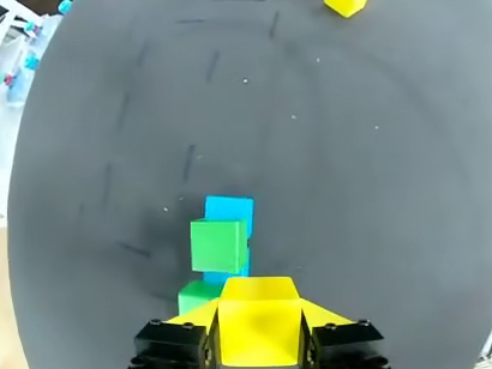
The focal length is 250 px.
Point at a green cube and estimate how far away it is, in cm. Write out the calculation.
Location: (219, 242)
Edges: (219, 221), (219, 271)
Size in pixels = 271 - 221 = 50 px
True size ~ 3.0 cm
Depth = focal length * true size / size in pixels = 250 * 3.0 / 50 = 15.0 cm
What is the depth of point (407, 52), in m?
0.184
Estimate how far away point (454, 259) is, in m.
0.187
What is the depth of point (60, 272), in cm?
22.4
